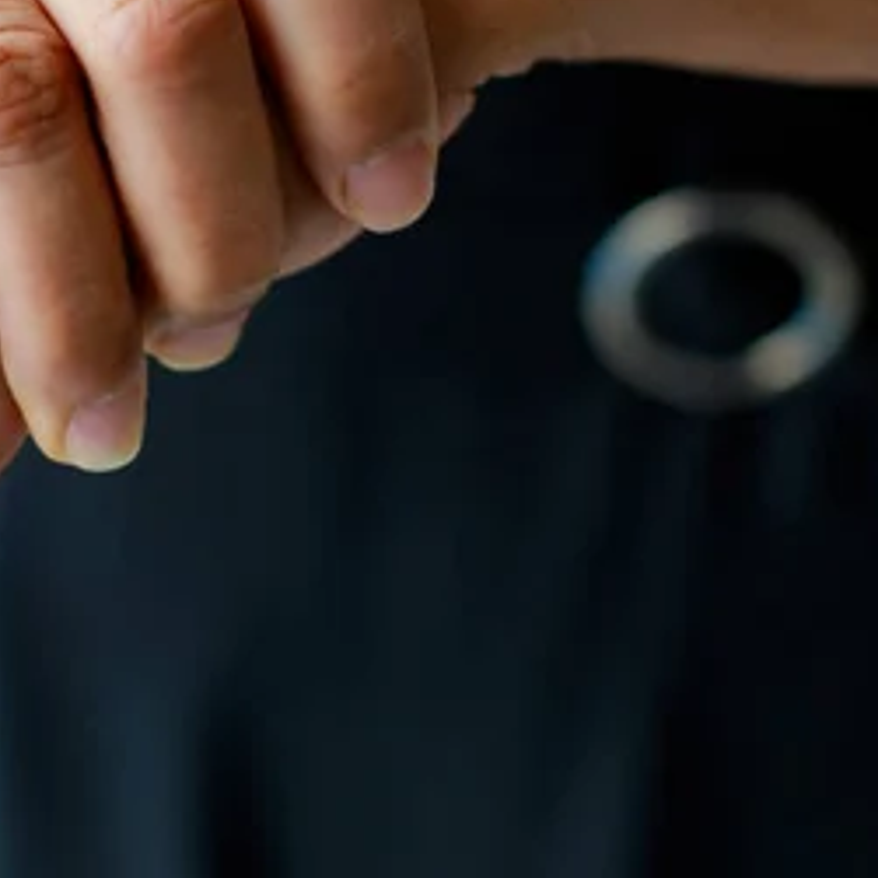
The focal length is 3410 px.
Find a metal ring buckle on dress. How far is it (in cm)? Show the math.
Location: (764, 351)
Edges: (582, 306), (862, 292)
Size in the image = sqrt((862 - 582)^2 + (306 - 292)^2) = 280 px
Physical size: about 4.4 cm
Distance from the camera = focal length * physical size / size in the image = 3410 * 4.4 / 280 = 53.6 cm
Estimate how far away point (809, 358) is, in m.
0.535
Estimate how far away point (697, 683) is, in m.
0.539
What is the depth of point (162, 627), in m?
0.543
